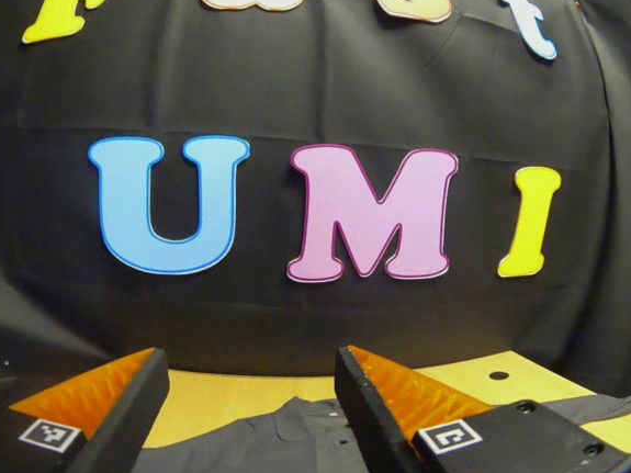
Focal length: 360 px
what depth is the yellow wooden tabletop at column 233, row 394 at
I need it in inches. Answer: 28.1 in
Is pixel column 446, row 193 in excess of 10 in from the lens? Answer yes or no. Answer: yes
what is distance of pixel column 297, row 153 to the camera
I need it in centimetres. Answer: 67.7 cm
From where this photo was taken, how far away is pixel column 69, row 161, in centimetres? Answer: 59.1 cm
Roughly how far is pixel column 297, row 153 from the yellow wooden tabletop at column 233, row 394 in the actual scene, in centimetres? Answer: 61.7 cm
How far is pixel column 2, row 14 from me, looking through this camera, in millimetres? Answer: 457 mm
